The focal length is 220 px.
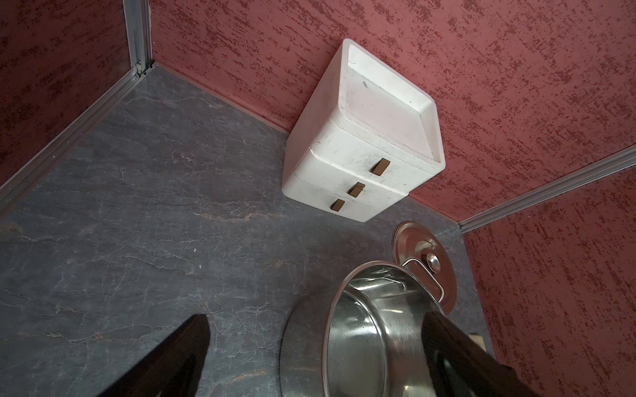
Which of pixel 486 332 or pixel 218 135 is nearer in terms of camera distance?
pixel 218 135

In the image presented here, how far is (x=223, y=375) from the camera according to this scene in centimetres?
33.8

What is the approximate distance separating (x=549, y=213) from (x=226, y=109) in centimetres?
102.4

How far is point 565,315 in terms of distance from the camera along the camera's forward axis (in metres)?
0.614

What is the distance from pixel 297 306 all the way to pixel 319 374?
0.577 feet

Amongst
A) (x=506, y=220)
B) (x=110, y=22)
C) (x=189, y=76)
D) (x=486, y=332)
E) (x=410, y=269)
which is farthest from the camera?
(x=506, y=220)

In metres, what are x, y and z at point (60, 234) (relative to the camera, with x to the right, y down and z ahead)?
(-0.366, 0.050, 0.319)

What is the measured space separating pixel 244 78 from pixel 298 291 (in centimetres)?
49.9

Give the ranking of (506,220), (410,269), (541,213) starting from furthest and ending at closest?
(506,220), (541,213), (410,269)

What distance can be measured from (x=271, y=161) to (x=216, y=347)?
37.9 centimetres

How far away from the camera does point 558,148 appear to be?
0.619m

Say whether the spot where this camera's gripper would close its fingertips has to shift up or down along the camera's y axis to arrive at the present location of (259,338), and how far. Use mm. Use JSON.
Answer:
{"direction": "down", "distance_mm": 177}

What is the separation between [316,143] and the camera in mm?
419

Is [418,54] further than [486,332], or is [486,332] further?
[486,332]

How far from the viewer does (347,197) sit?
528 millimetres

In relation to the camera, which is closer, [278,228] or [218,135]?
[278,228]

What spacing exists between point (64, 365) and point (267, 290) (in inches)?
10.43

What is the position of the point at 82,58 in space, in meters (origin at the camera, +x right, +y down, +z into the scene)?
(-0.416, -0.232, 0.397)

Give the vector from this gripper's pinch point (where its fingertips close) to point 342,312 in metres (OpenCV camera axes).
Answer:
(0.056, 0.182, 0.383)

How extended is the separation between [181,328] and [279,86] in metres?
0.582

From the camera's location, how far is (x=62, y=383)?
0.864 ft

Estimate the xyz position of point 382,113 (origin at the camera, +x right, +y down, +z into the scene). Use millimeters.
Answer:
(135, -159, 453)

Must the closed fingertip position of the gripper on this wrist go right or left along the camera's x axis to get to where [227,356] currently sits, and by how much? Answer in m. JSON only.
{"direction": "left", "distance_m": 0.139}

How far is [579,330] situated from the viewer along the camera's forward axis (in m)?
0.584

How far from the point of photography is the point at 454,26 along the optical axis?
434 mm

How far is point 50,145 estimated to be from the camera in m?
0.392

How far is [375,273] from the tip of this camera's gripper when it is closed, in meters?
0.333
